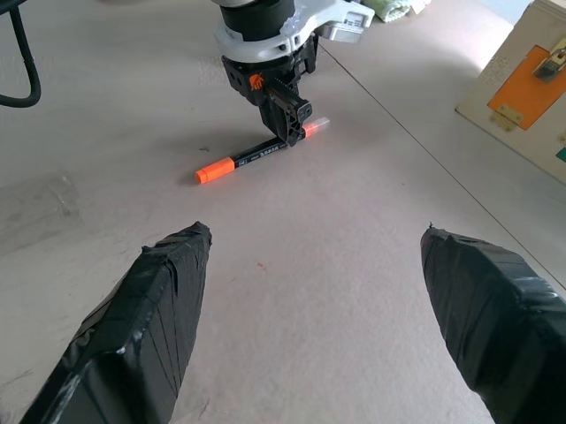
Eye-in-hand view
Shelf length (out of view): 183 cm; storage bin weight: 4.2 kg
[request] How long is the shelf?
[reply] 183 cm
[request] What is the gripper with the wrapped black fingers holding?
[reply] Nothing, it's open and empty.
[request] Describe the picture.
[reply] Between two black gripper fingers, another robotic arm reaches down to a black and orange pen on a pale tabletop, with a box with an orange panel off to the right.
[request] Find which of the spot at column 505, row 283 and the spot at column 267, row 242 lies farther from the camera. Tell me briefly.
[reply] Looks like the spot at column 267, row 242.
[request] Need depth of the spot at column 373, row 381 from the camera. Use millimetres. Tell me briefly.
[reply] Around 206mm.
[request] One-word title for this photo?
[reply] Robotics
